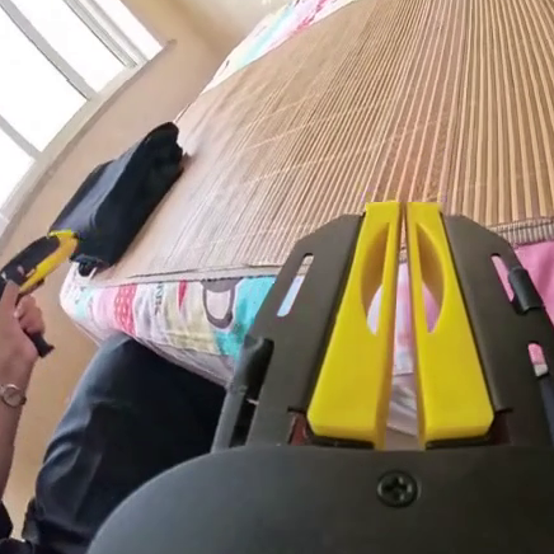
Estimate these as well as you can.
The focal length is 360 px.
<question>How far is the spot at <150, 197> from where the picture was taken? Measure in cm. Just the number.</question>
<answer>75.9</answer>
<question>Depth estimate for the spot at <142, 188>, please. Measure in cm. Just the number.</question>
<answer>75.2</answer>
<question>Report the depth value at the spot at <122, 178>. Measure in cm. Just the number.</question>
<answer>72.2</answer>
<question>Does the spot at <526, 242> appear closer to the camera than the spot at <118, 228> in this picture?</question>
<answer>Yes.</answer>
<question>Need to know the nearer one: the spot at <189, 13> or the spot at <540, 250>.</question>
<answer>spot at <540, 250></answer>
